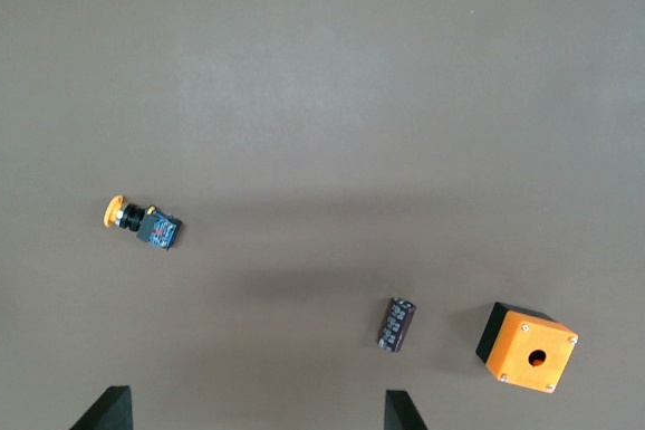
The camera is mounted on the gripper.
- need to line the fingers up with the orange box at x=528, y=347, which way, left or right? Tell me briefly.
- Hmm, right.
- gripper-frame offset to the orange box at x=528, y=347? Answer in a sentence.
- Move 28.6 centimeters to the right, 9.8 centimeters down and 31.5 centimeters forward.
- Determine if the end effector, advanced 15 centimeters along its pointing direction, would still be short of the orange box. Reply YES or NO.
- YES
